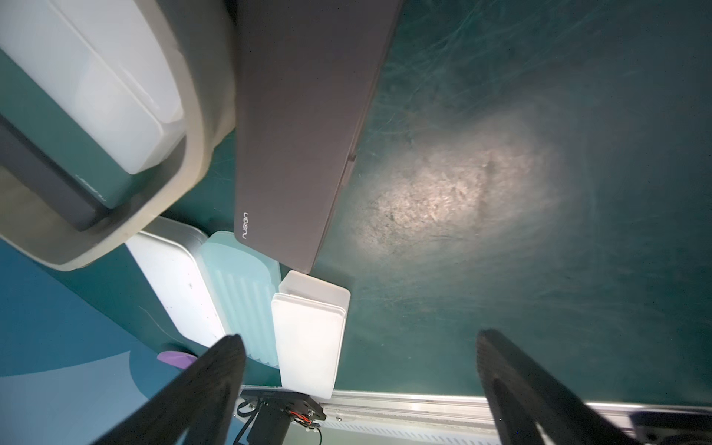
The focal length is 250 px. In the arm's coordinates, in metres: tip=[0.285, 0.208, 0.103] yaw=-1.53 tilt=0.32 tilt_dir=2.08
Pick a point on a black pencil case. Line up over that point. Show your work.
Black pencil case: at (300, 135)
Spot straight below the gripper: (397, 210)
Offset right in the picture ≈ -0.054 m
Offset up in the picture ≈ 0.051 m
Picture right, in the arm's axes = (cos(yaw), sin(yaw)) = (cos(-1.53), sin(-1.53)) = (0.041, -0.999)
Picture up, in the arm's axes = (-sin(yaw), cos(yaw)) = (0.999, 0.041)
Move = offset right · picture right + offset up · picture up = -0.054 · (0.041, -0.999) + 0.051 · (0.999, 0.041) = (0.049, 0.056) m
Goal = tip + move = (0.285, 0.208) + (0.049, 0.056) = (0.334, 0.264) m
Distance to move = √(0.049² + 0.056²) = 0.074 m
Lined up to begin with (within 0.02 m)? 0.074 ≥ 0.02, so no
